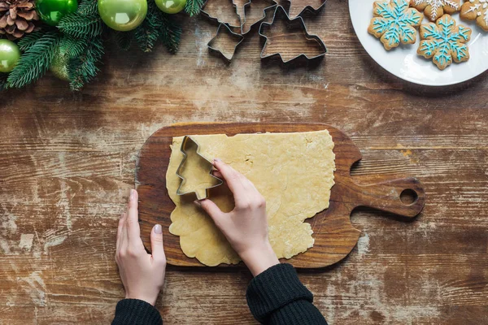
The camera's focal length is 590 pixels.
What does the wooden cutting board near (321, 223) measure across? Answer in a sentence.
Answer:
The true width of the wooden cutting board near (321, 223) is 8.3 inches.
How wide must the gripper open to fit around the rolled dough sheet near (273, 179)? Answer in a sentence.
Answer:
The real width of the rolled dough sheet near (273, 179) is roughly 10.7 inches.
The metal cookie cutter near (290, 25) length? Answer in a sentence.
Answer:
Lengthwise, the metal cookie cutter near (290, 25) comes in at around 4.4 inches.
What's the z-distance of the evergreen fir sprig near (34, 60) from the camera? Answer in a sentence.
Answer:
The photo places the evergreen fir sprig near (34, 60) at a depth of 34.3 inches.
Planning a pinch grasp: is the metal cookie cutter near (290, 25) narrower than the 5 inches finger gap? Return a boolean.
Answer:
True
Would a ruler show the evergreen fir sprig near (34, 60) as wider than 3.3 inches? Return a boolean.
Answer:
False
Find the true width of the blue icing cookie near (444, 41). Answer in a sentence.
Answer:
Edge to edge, the blue icing cookie near (444, 41) spans 2.8 inches.
